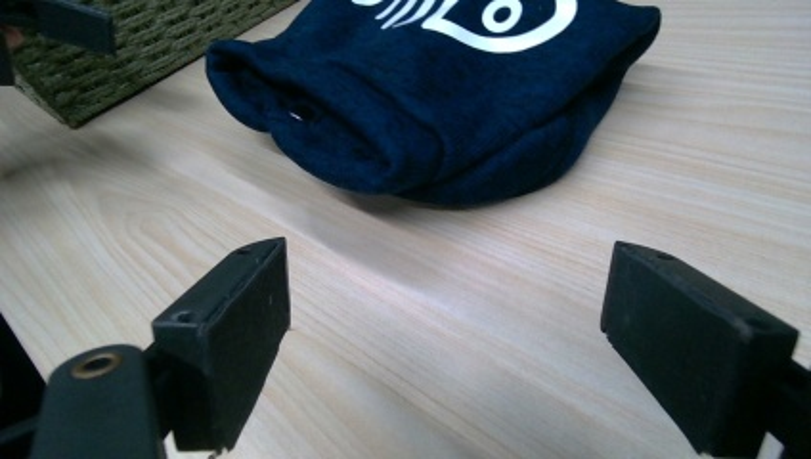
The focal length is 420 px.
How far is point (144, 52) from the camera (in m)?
0.33
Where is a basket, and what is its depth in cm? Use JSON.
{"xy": [77, 81], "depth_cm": 30.7}
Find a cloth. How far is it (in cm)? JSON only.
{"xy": [431, 102], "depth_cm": 17.9}
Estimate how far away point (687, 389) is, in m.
0.07
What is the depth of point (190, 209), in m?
0.22
